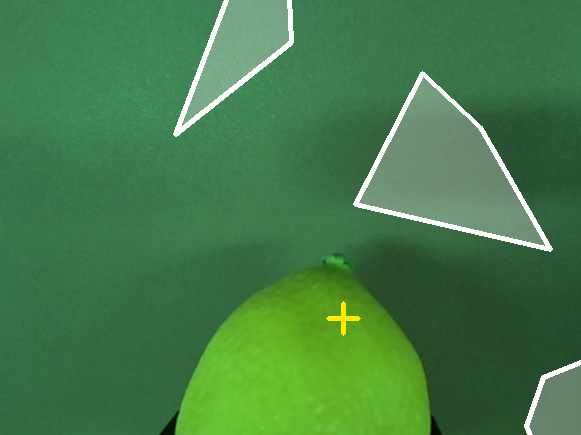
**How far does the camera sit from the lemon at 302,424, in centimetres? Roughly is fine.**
10

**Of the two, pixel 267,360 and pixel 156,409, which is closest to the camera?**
pixel 267,360

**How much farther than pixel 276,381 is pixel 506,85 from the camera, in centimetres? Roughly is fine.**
6

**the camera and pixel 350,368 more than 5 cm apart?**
Yep

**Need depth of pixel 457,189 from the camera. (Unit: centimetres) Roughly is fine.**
18

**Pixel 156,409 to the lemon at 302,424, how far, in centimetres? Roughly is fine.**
14

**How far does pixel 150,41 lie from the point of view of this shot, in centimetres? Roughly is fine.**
19

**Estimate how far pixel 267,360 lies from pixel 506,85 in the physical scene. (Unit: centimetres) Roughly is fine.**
13

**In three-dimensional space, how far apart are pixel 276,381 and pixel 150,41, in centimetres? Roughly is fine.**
14

